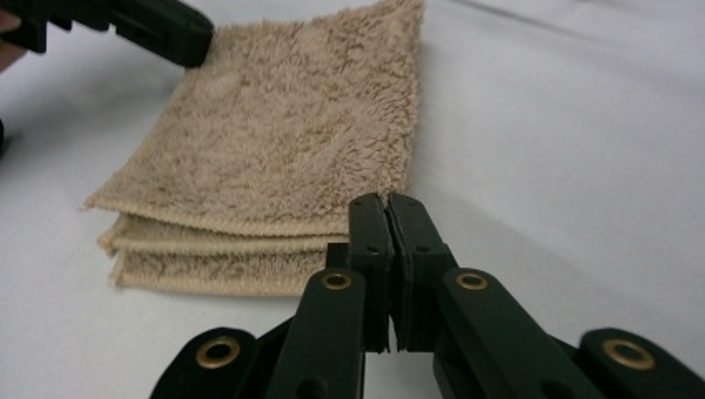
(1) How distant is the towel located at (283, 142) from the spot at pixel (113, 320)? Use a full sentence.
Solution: The distance of the spot at pixel (113, 320) from the towel located at (283, 142) is about 3.8 in.
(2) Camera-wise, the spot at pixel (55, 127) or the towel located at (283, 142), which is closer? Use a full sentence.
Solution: Comparing how far the spot at pixel (55, 127) and the towel located at (283, 142) are from the camera, the nearer is the towel located at (283, 142).
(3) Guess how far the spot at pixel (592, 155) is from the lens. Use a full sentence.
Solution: In this image, the depth of the spot at pixel (592, 155) is roughly 4.8 in.
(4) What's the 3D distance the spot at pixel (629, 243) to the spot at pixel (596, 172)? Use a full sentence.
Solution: The distance from the spot at pixel (629, 243) to the spot at pixel (596, 172) is 1.0 in.
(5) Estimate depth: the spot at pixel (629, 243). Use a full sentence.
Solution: Looking through the camera, the spot at pixel (629, 243) is about 4.1 in away.
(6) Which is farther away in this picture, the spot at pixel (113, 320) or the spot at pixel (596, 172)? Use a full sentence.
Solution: As for the spot at pixel (113, 320) and the spot at pixel (596, 172), the farther away is the spot at pixel (113, 320).
